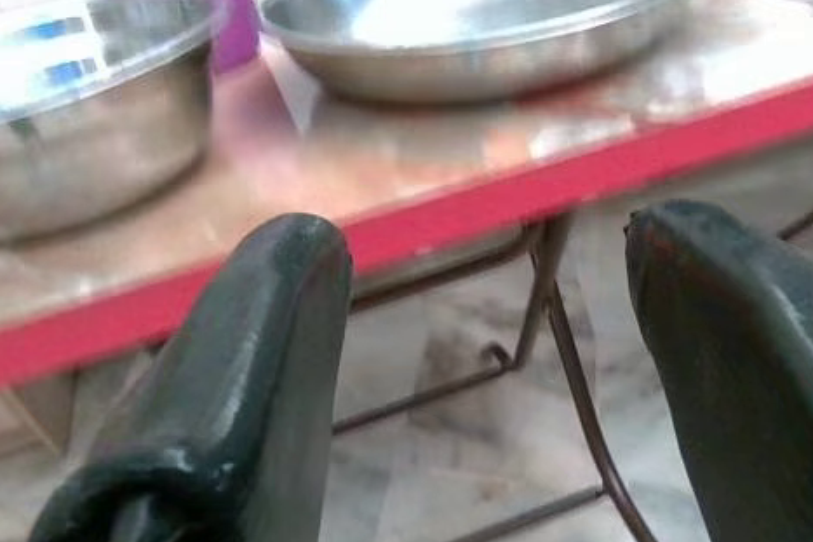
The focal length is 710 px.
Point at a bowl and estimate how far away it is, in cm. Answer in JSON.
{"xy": [495, 44], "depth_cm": 22.6}
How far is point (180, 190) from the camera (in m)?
0.24
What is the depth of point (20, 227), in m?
0.22
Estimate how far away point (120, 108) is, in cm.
20.8
